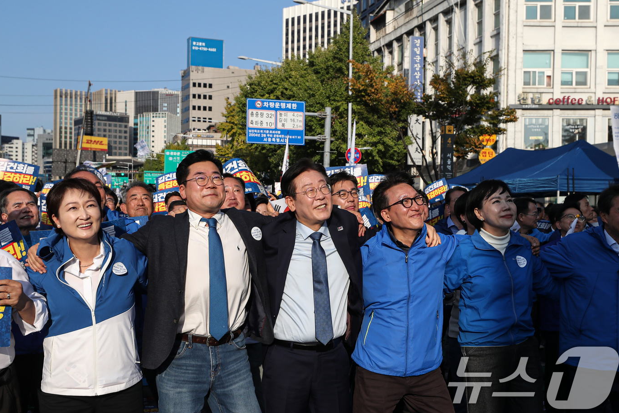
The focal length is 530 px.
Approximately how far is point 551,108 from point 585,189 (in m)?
14.7

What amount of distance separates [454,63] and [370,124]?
5899 millimetres

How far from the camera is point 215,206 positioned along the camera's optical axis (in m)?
3.53

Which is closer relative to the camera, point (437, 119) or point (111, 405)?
point (111, 405)

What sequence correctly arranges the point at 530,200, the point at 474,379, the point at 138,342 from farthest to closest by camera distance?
the point at 530,200 > the point at 138,342 > the point at 474,379

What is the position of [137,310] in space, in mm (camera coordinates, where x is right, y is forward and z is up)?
(-1272, 3949, -770)

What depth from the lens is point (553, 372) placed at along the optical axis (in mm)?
4602

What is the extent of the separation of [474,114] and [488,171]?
4.83 m

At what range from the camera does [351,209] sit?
222 inches

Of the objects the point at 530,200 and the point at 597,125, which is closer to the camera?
the point at 530,200

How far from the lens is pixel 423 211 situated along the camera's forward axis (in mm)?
3700

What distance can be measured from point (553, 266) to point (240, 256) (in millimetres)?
2375

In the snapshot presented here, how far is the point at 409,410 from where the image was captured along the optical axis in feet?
11.7

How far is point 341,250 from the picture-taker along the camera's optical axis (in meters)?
3.65

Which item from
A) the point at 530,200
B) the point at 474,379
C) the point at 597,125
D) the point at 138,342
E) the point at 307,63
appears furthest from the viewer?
the point at 307,63

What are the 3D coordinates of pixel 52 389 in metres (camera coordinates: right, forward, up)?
(-1.47, 3.06, -1.05)

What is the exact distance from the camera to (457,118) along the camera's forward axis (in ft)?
68.1

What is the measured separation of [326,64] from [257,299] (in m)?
28.5

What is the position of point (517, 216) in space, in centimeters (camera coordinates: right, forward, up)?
(256, 656, -13)

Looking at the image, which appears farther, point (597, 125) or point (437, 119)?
point (597, 125)

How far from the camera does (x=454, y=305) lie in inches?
181

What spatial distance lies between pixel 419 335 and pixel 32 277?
7.88 ft

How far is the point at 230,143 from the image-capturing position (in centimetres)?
4731
